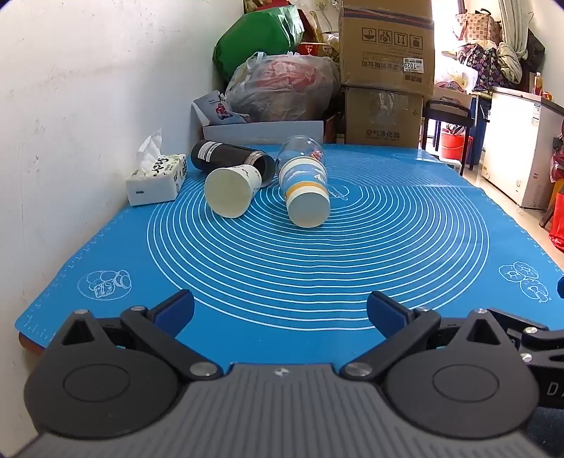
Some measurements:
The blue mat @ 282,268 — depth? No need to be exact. Roughly 27 centimeters.
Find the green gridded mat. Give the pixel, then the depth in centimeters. I can't see the green gridded mat here.
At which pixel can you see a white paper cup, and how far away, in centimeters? 231,192, 35 centimeters
